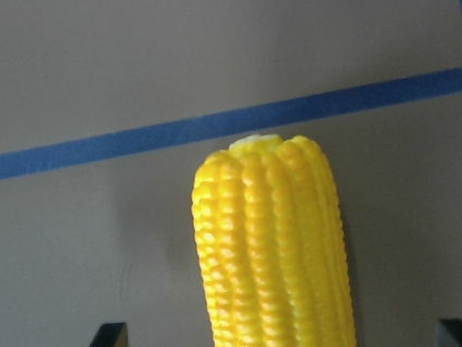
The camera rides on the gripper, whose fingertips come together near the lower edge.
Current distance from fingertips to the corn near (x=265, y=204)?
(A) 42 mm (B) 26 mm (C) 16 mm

(A) 42 mm

